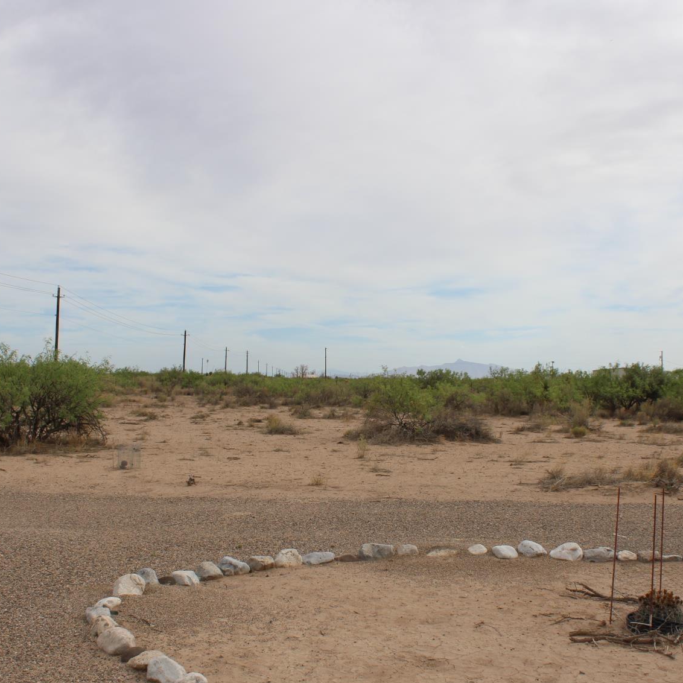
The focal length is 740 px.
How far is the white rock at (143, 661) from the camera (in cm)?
489.1
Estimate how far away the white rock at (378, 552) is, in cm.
808.6
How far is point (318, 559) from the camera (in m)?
7.86
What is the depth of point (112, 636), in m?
5.21
